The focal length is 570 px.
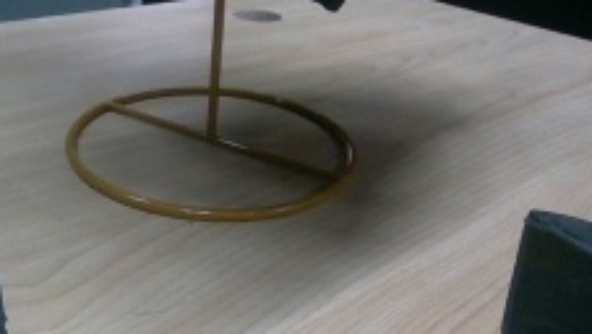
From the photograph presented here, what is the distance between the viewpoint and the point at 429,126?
384 millimetres

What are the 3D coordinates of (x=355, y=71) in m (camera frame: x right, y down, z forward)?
(0.045, -0.074, 0.470)

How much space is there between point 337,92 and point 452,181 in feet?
0.430

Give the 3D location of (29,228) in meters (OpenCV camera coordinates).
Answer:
(-0.115, 0.026, 0.229)

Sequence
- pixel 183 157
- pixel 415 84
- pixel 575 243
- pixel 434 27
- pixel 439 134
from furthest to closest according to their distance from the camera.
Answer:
1. pixel 434 27
2. pixel 415 84
3. pixel 439 134
4. pixel 183 157
5. pixel 575 243

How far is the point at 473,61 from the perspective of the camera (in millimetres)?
527

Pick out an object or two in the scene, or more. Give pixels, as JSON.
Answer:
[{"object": "thin brass wire stand", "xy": [209, 147]}]

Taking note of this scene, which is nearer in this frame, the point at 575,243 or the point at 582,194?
the point at 575,243

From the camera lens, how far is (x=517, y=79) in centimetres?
49.4

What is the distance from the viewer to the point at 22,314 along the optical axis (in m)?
0.184

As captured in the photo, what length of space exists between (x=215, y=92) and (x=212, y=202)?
0.258ft

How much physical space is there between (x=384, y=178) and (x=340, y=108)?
0.096 metres

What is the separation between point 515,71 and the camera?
20.20 inches

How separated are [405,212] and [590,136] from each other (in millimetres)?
181

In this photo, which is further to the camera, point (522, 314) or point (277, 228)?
point (277, 228)

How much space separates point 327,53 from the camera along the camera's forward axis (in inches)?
19.88

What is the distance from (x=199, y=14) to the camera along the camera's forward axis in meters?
0.577

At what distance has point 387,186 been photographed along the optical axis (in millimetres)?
305
